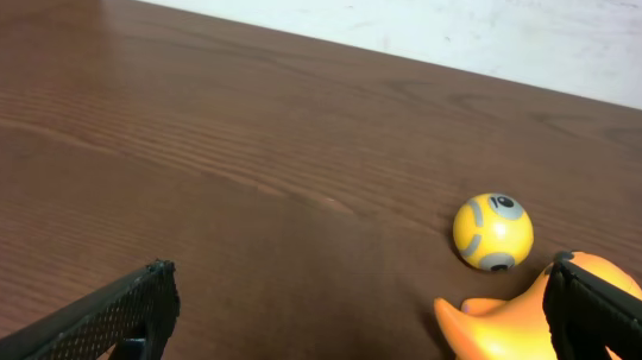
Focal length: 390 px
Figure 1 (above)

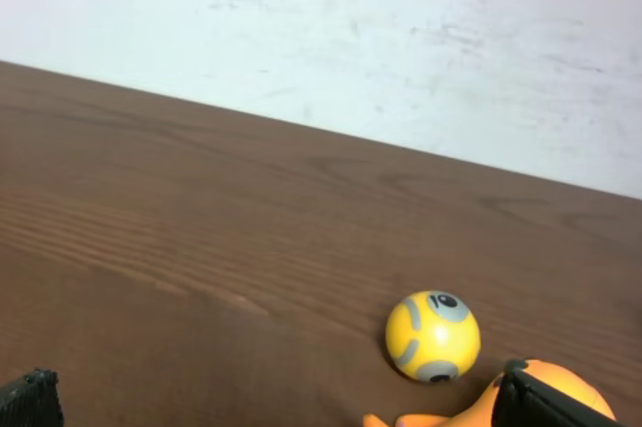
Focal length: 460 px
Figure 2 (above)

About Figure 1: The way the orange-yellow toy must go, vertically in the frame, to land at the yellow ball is up.
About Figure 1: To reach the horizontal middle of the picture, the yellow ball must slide left.
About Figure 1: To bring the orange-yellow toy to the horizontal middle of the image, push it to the left.
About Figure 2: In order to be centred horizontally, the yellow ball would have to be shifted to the left.
